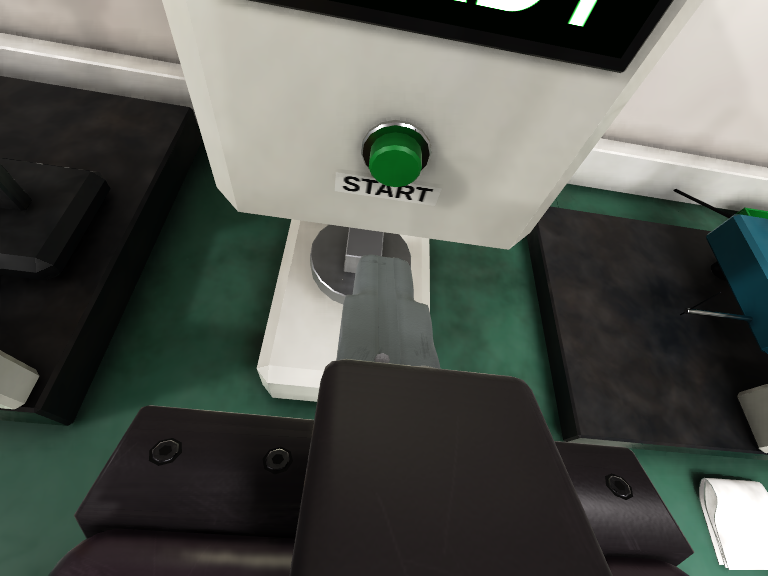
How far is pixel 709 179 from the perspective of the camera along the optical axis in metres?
0.767

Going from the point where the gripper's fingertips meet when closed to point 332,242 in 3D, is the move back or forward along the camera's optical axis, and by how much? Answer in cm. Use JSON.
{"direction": "forward", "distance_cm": 26.2}

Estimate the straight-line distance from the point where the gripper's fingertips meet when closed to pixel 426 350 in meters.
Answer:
0.056

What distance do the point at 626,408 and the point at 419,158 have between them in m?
0.520

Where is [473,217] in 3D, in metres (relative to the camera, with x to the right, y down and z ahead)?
(0.046, -0.036, 0.199)

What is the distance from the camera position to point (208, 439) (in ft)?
0.214

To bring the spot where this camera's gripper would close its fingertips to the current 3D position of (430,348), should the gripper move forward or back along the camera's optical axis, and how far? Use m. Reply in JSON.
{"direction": "back", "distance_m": 0.050}

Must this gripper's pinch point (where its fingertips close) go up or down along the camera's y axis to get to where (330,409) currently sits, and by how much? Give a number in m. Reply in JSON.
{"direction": "down", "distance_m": 0.016}

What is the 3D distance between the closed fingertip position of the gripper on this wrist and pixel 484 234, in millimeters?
81

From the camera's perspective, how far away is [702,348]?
1.922 ft

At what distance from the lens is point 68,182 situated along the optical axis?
481mm

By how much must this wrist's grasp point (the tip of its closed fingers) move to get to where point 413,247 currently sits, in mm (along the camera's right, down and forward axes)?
(43, -55, 378)

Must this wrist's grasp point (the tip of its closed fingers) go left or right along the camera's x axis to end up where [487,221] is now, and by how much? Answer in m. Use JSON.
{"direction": "right", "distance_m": 0.055}

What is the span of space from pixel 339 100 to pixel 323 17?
0.028 meters

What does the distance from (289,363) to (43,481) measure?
0.287 metres

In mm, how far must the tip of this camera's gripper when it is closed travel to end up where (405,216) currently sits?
58

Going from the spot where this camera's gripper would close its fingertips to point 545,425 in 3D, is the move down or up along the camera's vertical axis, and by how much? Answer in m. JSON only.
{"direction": "down", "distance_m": 0.019}

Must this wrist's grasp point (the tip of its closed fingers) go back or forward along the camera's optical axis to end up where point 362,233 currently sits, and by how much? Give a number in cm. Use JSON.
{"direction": "forward", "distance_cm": 23.7}

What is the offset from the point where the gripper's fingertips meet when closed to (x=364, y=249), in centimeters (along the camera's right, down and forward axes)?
(-1.8, -3.7, 22.7)

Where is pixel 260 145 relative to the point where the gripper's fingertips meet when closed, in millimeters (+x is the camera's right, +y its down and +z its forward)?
(-52, -61, 9)
